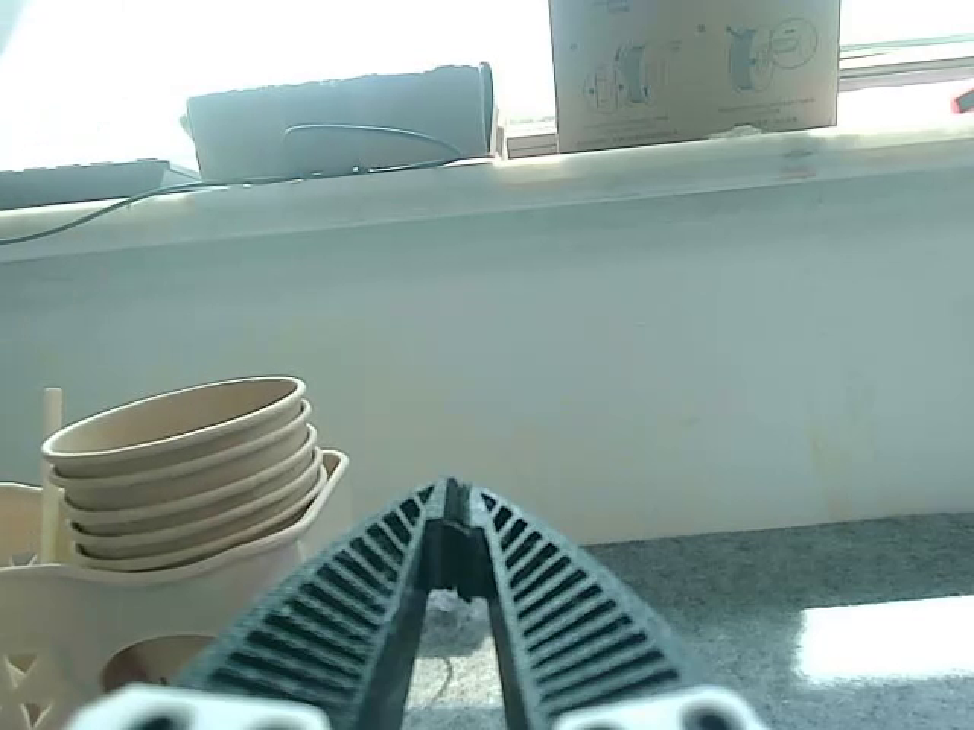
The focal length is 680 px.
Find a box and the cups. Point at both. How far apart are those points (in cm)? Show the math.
Box: pixel (693, 69), depth ≈ 46.6 cm
Cups: pixel (183, 457), depth ≈ 18.1 cm
Difference in the image plane ≈ 30.9 cm
Depth difference = 46.6 - 18.1 = 28.5 cm
Total distance = √(difference in the image plane² + depth difference²) = √(30.9² + 28.5²) = 42.0 cm
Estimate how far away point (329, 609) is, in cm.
9.4
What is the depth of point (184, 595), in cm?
18.7
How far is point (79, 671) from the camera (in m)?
0.194
